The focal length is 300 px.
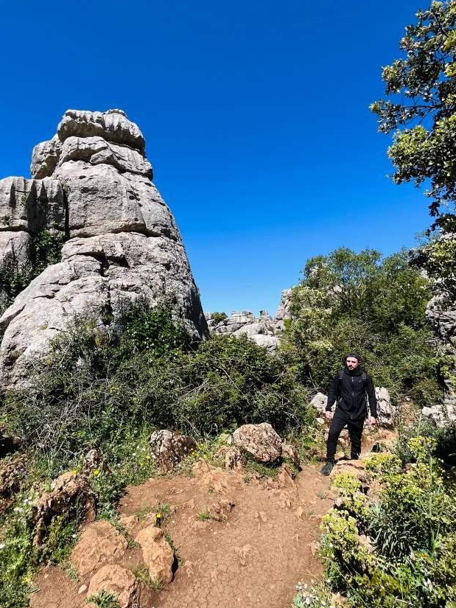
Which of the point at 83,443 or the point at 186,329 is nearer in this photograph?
the point at 83,443

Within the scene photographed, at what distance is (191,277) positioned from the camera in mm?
12641

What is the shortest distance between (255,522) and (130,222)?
413 inches

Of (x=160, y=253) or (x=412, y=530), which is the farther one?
(x=160, y=253)

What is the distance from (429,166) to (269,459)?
6.35 metres

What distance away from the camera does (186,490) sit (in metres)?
5.34

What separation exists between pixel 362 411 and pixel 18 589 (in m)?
6.02

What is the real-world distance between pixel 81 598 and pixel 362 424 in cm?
546

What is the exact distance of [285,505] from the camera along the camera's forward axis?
5.12 metres

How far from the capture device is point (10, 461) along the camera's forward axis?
533 centimetres

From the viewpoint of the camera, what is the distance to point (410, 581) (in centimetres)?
288

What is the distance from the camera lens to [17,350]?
771 centimetres

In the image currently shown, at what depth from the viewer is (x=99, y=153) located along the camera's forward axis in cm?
1291

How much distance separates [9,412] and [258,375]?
6.02 m

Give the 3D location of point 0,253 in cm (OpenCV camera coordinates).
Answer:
(-788, -174, 992)

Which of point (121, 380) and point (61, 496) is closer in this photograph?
point (61, 496)

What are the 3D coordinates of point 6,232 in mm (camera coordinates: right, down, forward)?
(-8030, -2591, 10356)

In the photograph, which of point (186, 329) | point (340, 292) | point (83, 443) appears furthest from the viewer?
point (340, 292)

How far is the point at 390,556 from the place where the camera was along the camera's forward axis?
11.2 ft

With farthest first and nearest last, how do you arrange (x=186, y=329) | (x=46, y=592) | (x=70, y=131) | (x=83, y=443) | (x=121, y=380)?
(x=70, y=131)
(x=186, y=329)
(x=121, y=380)
(x=83, y=443)
(x=46, y=592)

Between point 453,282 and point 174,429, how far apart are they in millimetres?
6205

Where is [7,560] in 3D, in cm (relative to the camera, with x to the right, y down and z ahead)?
(-268, 310, 364)

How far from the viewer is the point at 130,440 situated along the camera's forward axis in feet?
21.1
